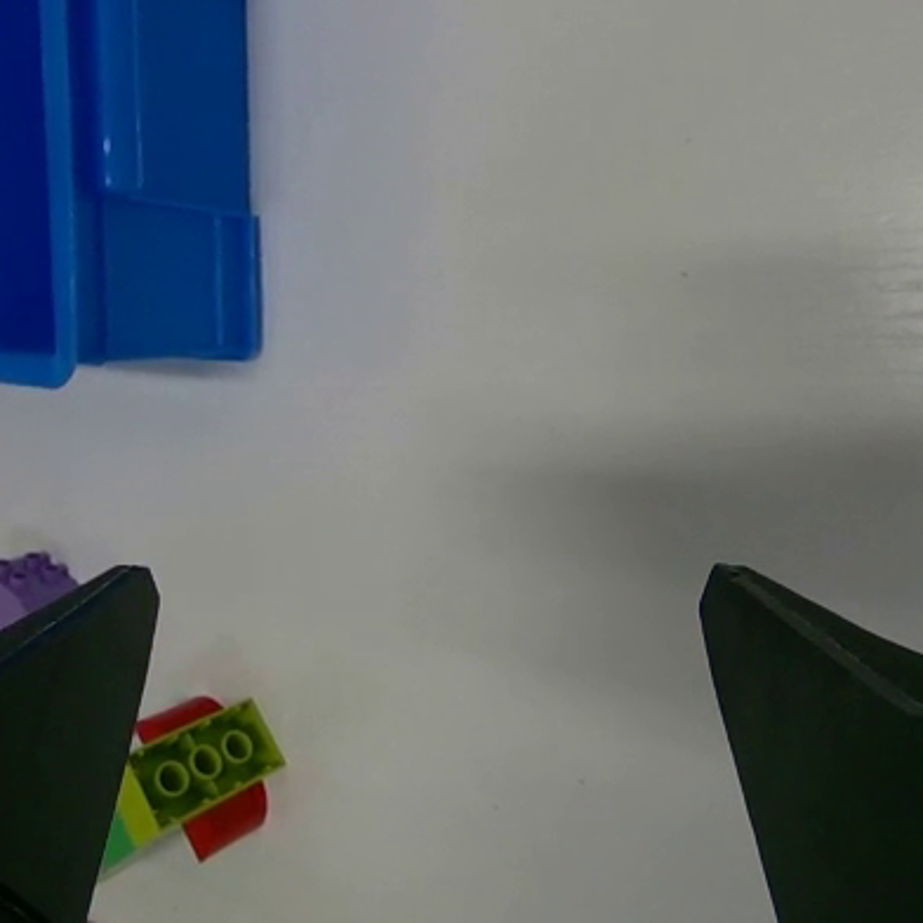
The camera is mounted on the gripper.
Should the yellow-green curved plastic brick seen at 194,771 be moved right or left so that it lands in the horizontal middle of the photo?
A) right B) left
A) right
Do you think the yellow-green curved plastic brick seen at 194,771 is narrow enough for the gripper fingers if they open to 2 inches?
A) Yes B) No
A) Yes
